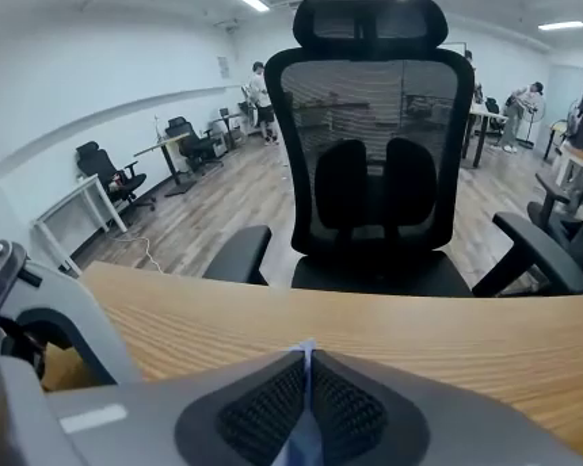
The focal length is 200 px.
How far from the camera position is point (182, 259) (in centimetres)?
157.0

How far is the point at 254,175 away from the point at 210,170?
1206 mm

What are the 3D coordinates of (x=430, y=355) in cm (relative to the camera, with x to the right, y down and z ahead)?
(7.9, 7.0, 9.0)

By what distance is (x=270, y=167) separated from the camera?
9.898 ft

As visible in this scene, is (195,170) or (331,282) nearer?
(331,282)

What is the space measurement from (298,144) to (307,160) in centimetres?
4.7

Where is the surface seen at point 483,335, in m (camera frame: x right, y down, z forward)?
(0.120, 0.063, 0.088)

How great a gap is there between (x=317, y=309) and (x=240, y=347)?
0.189 feet

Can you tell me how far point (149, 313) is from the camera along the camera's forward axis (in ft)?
0.509

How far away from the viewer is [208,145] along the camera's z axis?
341.3 centimetres

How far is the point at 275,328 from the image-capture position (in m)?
0.127

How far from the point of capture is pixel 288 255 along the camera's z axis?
4.586 ft

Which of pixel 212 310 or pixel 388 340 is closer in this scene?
pixel 388 340

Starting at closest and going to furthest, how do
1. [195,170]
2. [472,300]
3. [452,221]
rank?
[472,300], [452,221], [195,170]

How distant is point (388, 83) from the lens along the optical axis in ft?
1.372

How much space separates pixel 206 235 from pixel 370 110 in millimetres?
1683

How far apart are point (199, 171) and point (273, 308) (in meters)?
4.001

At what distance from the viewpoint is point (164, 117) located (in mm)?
3206

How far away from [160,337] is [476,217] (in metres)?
2.064

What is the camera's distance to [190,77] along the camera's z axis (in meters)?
3.534

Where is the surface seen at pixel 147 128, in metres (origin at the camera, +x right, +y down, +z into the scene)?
(-2.420, -1.781, 2.934)

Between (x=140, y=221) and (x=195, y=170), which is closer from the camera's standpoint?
(x=140, y=221)

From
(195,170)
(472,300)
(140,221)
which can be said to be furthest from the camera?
(195,170)
